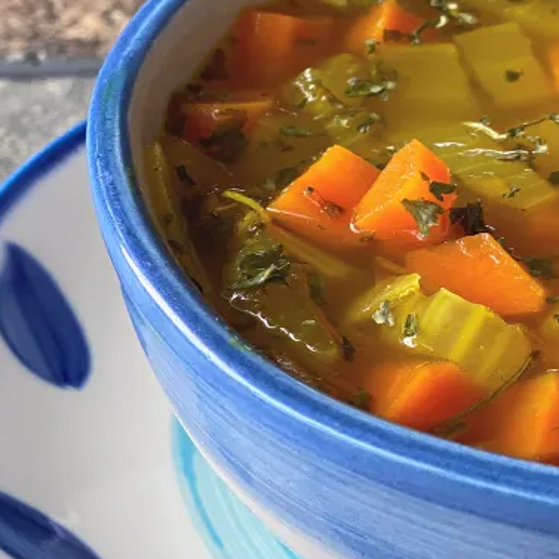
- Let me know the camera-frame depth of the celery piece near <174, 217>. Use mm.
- 272 mm
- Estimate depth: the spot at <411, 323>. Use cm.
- 26.3 cm
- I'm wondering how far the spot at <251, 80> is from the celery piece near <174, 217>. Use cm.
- 4.7 cm
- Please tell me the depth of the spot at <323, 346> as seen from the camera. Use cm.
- 26.2 cm
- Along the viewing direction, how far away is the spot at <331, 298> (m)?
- 0.271 m
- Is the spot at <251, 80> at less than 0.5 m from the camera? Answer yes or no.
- yes
